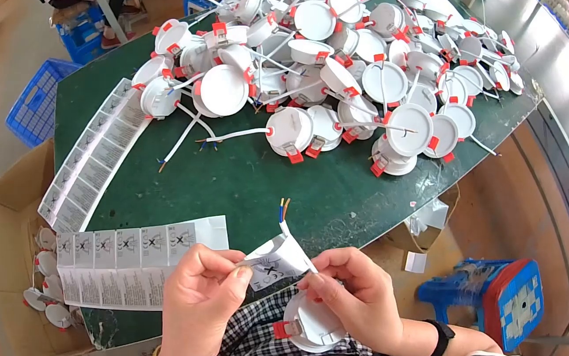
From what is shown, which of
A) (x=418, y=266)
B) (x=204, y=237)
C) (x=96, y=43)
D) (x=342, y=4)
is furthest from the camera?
(x=96, y=43)

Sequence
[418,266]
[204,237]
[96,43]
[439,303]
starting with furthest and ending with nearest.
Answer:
1. [96,43]
2. [418,266]
3. [439,303]
4. [204,237]

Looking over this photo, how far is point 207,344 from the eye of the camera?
0.19 m

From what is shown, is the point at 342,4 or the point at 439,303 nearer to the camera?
the point at 342,4

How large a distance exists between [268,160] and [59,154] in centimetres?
40.5

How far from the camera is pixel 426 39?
46.9cm

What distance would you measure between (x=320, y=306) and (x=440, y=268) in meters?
1.12

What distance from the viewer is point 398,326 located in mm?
225

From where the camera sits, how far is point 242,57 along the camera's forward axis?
0.35 metres

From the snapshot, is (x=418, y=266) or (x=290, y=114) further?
(x=418, y=266)

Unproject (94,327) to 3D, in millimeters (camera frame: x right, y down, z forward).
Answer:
(-277, 231, 285)

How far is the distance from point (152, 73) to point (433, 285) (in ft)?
3.82

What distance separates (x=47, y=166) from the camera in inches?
19.34

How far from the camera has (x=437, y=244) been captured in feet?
3.68

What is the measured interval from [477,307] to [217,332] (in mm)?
906

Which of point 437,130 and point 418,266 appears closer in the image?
point 437,130

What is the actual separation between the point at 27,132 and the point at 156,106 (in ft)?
4.62

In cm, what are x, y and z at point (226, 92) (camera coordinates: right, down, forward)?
(-8.1, -12.1, 36.4)

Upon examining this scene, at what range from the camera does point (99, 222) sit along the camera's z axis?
1.144ft

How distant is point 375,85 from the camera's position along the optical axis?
1.268 feet

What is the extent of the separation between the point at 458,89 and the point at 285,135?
0.35 metres

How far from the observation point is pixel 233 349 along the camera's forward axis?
403 millimetres

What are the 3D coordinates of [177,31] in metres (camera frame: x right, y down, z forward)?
(-0.180, -0.251, 0.389)
